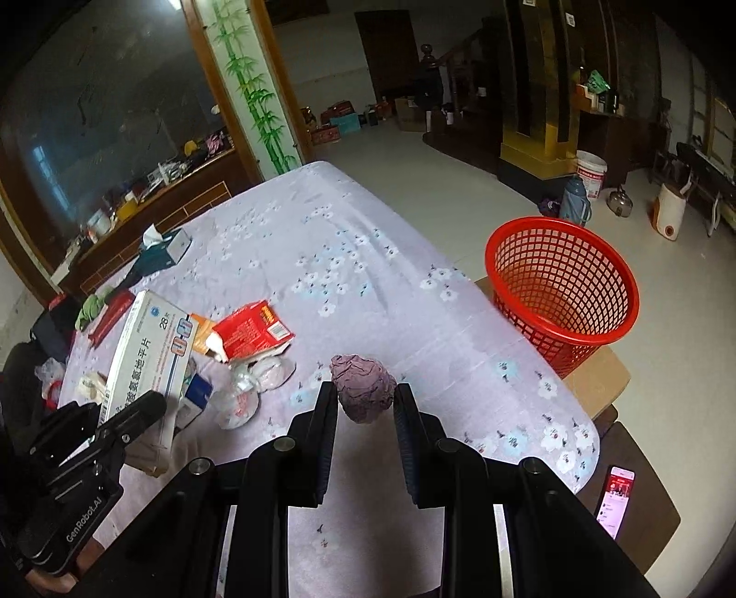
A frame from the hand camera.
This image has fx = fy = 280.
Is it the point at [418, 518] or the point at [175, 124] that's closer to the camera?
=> point at [418, 518]
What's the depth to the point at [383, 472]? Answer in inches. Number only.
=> 8.1
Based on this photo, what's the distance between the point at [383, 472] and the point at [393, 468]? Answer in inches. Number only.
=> 0.4
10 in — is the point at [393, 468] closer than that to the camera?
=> Yes
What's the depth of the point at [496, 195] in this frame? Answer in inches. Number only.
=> 69.8
